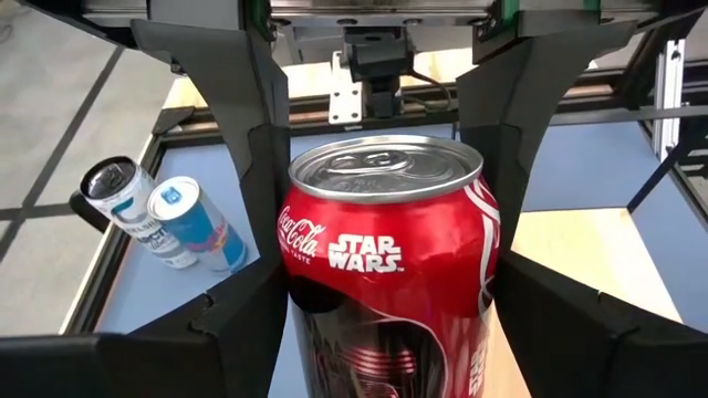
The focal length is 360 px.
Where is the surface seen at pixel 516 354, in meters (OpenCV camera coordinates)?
(0.041, 0.040, 0.092)

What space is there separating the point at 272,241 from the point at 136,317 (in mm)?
419

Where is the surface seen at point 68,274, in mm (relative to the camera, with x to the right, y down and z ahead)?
(-1110, 286, 1359)

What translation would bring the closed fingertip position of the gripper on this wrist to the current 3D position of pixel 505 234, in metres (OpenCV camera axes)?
(0.036, -0.008, 0.001)

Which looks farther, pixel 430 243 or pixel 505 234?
pixel 505 234

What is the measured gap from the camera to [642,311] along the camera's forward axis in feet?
0.216

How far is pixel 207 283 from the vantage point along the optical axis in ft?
1.450

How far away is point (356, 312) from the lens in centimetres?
8.5

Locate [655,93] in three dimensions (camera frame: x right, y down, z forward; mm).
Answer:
(428, -153, 507)

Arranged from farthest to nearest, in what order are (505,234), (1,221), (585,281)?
1. (1,221)
2. (585,281)
3. (505,234)

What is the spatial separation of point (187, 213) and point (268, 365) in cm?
29.5

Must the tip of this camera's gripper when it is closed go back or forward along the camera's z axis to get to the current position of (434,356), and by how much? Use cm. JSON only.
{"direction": "back", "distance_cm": 2.1}

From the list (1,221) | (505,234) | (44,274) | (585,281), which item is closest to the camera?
(505,234)

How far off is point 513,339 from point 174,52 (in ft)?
0.368

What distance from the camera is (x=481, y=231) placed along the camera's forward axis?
0.277ft

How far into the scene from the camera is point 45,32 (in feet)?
8.499

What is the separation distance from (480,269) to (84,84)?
2.731m

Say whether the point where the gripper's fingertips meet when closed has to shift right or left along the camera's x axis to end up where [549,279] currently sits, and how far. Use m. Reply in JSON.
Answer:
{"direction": "right", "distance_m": 0.034}

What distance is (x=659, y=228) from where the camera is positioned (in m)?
0.424

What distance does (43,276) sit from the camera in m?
1.364

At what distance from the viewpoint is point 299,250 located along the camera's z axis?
0.086m

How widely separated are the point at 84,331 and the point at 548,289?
20.06 inches

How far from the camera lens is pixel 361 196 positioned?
0.268 ft

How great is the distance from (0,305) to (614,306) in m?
1.886

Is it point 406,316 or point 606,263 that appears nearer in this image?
point 406,316

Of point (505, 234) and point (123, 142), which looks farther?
point (123, 142)

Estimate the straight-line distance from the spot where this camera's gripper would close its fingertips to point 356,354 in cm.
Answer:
3.0
